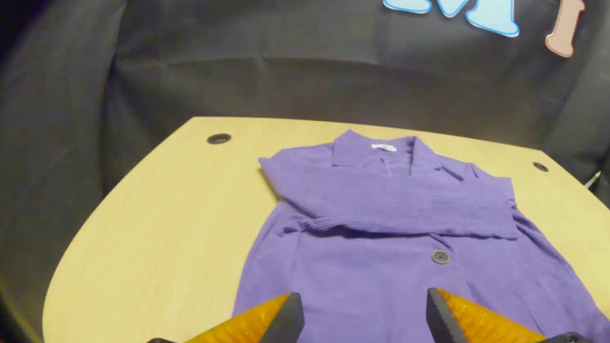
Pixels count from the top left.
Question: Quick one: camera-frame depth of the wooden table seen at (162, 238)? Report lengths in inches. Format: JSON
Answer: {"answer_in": 12.8}

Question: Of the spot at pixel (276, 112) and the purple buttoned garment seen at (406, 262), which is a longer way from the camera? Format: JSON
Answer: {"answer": "spot at pixel (276, 112)"}

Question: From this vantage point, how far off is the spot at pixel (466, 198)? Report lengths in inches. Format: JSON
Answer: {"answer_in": 14.6}

